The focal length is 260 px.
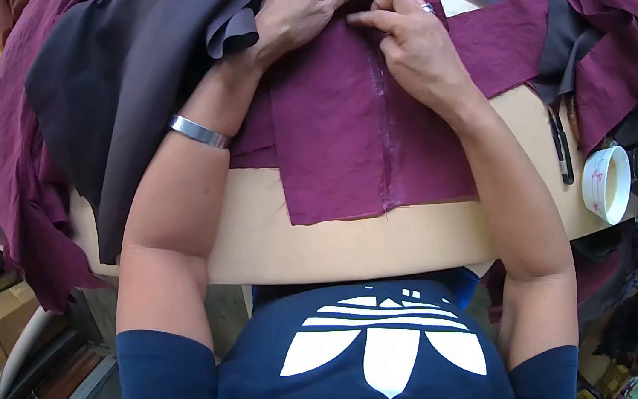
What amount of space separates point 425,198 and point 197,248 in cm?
20.8

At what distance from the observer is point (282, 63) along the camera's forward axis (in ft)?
0.672

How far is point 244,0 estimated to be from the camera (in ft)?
0.509

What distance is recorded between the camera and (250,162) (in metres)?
0.225

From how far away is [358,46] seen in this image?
0.664 ft

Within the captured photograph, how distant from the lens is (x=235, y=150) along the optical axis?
0.221 metres

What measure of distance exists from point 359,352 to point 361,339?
1.1cm

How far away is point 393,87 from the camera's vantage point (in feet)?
0.673

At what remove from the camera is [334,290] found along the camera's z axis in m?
0.233

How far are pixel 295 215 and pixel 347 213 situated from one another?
46mm

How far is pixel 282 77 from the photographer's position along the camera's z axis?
0.208 m

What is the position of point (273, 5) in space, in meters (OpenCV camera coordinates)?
(-0.038, -0.148, 0.158)

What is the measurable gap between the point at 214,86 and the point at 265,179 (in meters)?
0.094

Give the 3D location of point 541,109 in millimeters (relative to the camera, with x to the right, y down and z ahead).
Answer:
(259, -108, 208)

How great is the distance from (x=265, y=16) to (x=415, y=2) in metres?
0.121

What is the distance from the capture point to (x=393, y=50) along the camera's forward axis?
16.6 cm

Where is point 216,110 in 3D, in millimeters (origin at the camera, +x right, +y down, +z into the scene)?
(-75, -64, 172)

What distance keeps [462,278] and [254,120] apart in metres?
0.372
